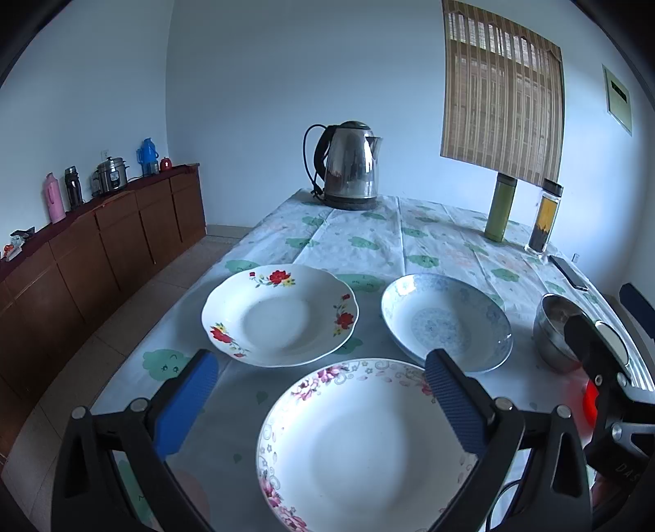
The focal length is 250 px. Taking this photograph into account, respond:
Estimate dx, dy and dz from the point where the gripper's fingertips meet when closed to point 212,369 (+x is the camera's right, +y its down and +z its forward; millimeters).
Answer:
(-48, 5, -31)

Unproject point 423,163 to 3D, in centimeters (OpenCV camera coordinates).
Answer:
(78.4, -87.7, 163.2)

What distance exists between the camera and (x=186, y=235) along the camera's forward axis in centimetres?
211.9

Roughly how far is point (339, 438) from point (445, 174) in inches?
77.58

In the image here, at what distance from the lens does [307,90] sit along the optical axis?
59.55 inches

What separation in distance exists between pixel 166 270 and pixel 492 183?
2.771 metres

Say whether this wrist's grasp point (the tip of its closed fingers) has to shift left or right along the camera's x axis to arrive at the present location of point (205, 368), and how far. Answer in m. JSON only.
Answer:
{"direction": "left", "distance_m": 0.048}

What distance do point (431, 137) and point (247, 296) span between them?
6.062 feet

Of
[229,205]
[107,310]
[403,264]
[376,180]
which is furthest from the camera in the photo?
[229,205]

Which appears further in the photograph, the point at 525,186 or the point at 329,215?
the point at 525,186

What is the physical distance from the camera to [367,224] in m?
0.573

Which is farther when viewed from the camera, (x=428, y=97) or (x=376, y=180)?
(x=428, y=97)

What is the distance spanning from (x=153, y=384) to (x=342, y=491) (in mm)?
206

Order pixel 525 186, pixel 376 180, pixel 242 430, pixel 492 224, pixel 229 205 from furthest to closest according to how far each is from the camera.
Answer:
pixel 229 205 → pixel 525 186 → pixel 376 180 → pixel 492 224 → pixel 242 430

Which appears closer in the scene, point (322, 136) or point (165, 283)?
point (322, 136)

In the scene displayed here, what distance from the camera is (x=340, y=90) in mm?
1465

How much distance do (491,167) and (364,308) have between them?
1.982 meters

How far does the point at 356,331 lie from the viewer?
28.7cm

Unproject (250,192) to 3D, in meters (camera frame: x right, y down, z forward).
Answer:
(-0.625, -0.787, 2.103)

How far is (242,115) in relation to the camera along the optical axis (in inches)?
67.26

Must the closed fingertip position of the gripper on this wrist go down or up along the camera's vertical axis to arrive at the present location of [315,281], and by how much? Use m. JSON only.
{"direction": "up", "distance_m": 0.033}

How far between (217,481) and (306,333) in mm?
184

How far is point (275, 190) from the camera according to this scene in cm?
204.3

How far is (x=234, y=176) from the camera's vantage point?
204.7cm

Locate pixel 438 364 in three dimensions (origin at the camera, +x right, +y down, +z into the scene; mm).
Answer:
(51, 36, 94)

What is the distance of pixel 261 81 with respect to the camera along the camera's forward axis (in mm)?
1514

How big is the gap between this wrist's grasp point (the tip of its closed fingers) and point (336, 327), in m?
0.138
